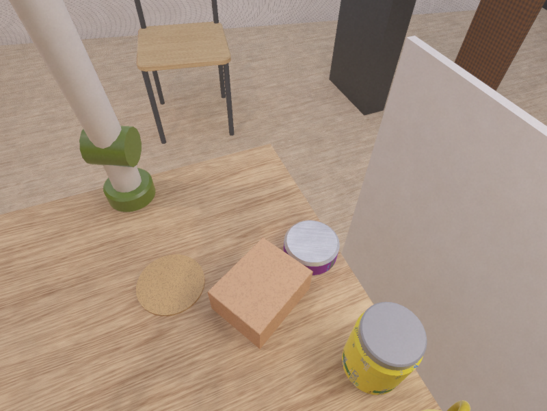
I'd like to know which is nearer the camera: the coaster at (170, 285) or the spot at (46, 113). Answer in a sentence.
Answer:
The nearer to the camera, of the coaster at (170, 285) and the spot at (46, 113), is the coaster at (170, 285).
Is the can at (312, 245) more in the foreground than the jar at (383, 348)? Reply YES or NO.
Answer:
NO
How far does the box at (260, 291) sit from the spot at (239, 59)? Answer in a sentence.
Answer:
The distance from the spot at (239, 59) to the box at (260, 291) is 96.6 inches.
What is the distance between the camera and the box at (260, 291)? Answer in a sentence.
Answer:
The photo places the box at (260, 291) at a depth of 18.7 inches.
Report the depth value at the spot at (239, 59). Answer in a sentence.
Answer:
The camera is separated from the spot at (239, 59) by 103.1 inches.
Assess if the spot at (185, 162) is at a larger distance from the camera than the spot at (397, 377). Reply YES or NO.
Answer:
YES
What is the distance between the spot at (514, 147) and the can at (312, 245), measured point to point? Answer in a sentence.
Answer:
Taking depth into account, the spot at (514, 147) and the can at (312, 245) are 13.9 inches apart.
